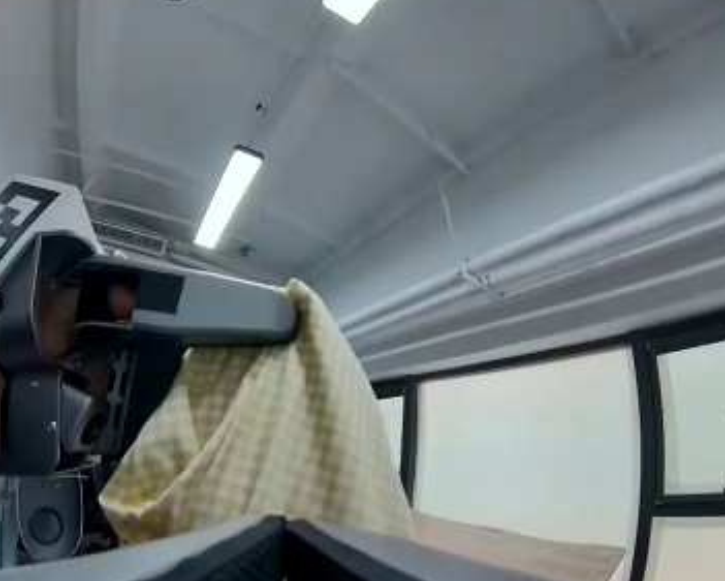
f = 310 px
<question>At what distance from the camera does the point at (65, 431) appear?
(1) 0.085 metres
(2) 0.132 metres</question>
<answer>1</answer>
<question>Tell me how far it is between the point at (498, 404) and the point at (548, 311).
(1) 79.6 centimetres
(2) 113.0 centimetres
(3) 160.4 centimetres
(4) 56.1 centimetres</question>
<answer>1</answer>
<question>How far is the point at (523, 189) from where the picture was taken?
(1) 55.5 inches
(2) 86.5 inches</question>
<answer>2</answer>
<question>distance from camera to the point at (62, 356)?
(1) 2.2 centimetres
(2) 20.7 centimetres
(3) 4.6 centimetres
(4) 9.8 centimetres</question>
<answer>4</answer>
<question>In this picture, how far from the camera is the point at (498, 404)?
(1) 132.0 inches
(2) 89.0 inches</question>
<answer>2</answer>
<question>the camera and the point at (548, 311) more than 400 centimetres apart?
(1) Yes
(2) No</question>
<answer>2</answer>
